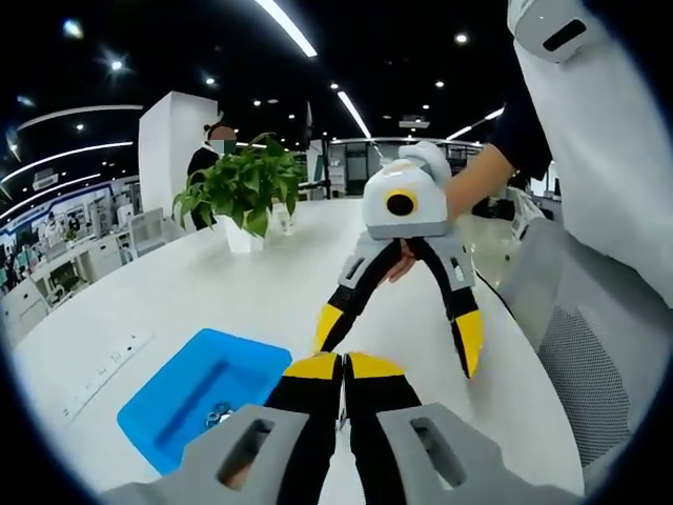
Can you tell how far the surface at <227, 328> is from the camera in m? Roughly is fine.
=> 0.29 m
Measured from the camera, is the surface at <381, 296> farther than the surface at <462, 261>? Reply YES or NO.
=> YES
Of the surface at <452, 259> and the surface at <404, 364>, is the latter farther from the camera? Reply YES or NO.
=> YES
